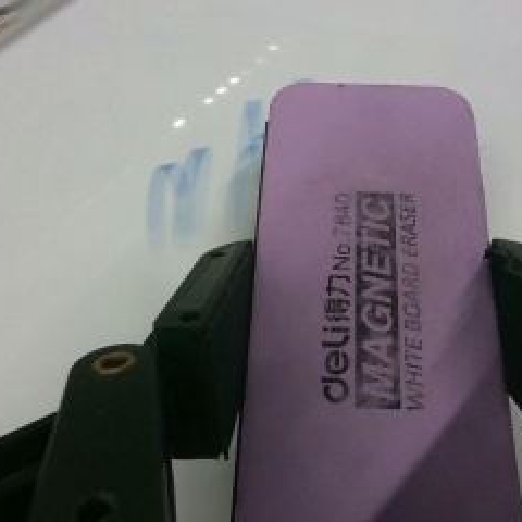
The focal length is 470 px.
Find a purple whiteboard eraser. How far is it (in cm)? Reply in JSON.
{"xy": [375, 429], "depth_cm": 7.7}
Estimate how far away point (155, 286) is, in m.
0.136
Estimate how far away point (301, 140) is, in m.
0.099
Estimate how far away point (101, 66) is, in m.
0.172
